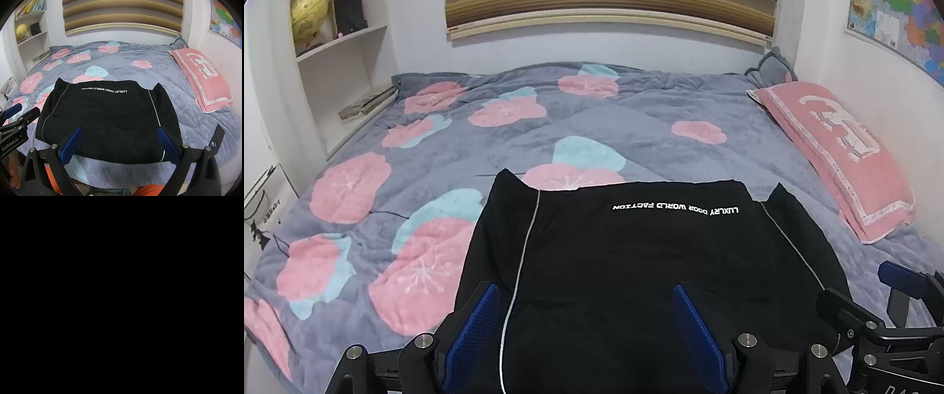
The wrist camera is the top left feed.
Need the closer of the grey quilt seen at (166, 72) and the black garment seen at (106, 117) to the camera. the black garment
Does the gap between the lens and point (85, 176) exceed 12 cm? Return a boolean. true
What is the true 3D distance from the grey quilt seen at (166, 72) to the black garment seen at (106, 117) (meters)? 0.534 m
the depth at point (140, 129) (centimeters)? 30.7 cm
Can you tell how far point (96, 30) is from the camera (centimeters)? 78.9 cm
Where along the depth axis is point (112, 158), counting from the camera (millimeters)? 244 mm
